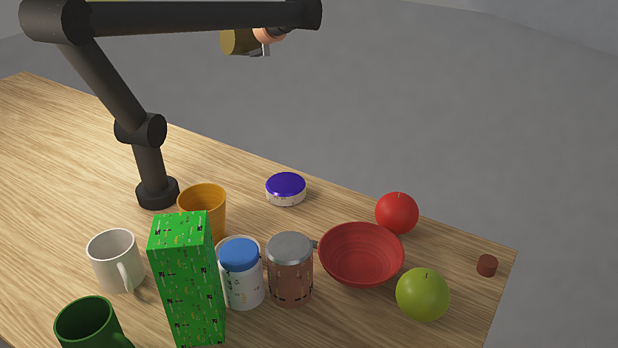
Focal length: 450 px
Of the bowl near x=361, y=254 and the can near x=290, y=269, the one with the larger depth is the bowl.
The range from the camera to the mug near x=118, y=264 is 28.4 inches.
The depth of point x=429, y=305 is 26.3 inches.
